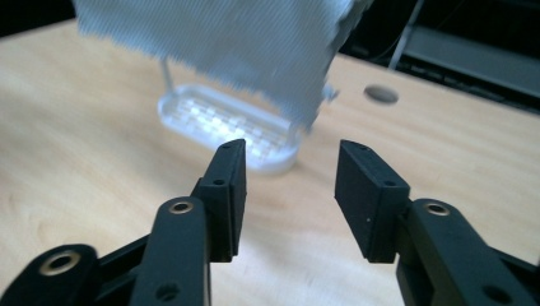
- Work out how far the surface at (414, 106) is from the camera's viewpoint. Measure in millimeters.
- 384 millimeters
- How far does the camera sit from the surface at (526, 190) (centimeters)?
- 28.4 centimeters
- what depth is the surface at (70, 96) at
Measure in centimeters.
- 34.3 centimeters
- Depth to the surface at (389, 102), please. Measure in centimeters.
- 38.7 centimeters
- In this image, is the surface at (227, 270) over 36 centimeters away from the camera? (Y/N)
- N
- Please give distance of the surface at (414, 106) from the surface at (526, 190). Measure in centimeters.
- 15.7 centimeters
